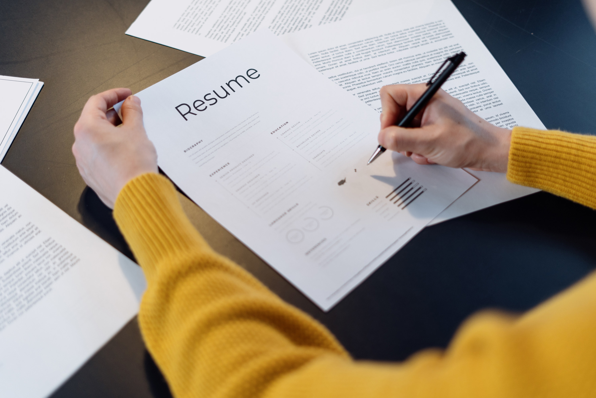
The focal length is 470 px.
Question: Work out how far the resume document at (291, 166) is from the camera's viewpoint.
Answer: Maybe 17.7 inches.

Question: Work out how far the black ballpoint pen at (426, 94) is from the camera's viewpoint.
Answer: Maybe 17.2 inches.

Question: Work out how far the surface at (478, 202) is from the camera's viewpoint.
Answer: Maybe 17.3 inches.

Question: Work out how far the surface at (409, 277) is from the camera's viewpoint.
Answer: Maybe 15.8 inches.

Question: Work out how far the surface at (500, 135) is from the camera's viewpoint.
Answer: Maybe 18.1 inches.

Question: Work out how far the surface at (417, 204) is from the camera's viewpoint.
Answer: Maybe 17.0 inches.

